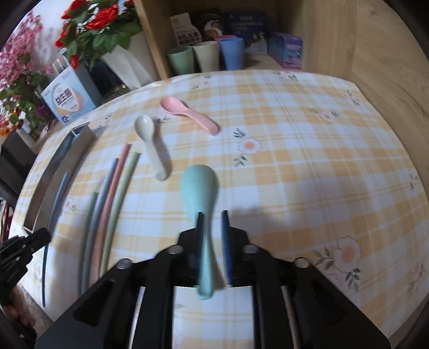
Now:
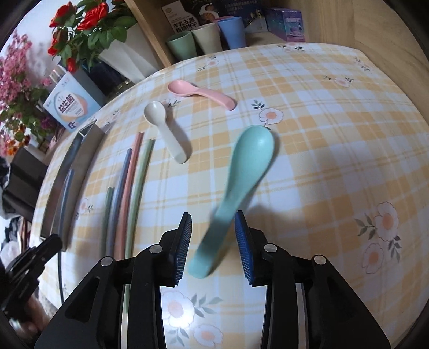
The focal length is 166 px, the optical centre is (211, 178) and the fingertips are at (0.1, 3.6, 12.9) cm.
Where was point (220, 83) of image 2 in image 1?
[209, 106]
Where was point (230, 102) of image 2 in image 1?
[214, 128]
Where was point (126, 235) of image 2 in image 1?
[105, 239]
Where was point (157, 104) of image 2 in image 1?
[147, 119]
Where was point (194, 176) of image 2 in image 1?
[170, 195]
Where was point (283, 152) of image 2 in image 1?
[253, 183]
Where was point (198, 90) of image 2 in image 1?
[186, 112]
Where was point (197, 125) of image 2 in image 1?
[180, 146]
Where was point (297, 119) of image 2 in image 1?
[273, 151]
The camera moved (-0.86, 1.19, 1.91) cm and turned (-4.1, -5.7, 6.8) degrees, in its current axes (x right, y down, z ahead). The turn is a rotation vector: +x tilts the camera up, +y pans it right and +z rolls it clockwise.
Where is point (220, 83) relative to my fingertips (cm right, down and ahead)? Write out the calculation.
Same point in image 1: (209, 106)
Lens distortion: too large to triangulate
Depth ≈ 24.9 cm
Right of the camera ≈ 1.5 cm
Down from the camera ≈ -16.1 cm
From the fingertips = (right, down, depth) − fingertips = (1.5, -16.1, 24.9) − (0.1, 3.6, 12.9) = (1.4, -19.7, 12.0) cm
Would the fingertips close on that exact spot? no
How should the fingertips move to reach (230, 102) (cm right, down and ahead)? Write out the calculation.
Same point in image 1: (214, 128)
Lens distortion: too large to triangulate
Depth ≈ 20.2 cm
Right of the camera ≈ 2.6 cm
Down from the camera ≈ -9.9 cm
From the fingertips = (right, down, depth) − fingertips = (2.6, -9.9, 20.2) − (0.1, 3.6, 12.9) = (2.5, -13.5, 7.3) cm
Would the fingertips close on that exact spot? no
